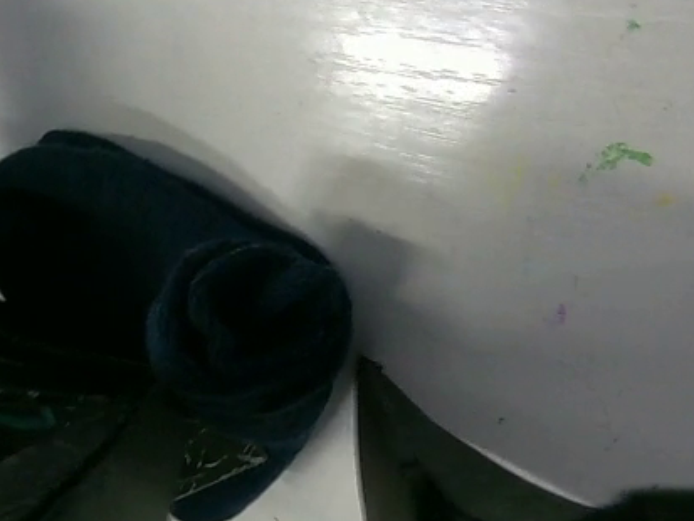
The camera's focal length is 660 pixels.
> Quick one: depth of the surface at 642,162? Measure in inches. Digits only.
4
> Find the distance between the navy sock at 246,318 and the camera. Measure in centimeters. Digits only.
13
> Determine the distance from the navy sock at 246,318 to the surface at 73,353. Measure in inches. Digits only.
2
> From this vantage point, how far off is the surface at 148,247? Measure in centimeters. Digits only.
15
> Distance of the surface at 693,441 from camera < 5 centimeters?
no
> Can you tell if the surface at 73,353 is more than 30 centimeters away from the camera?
no
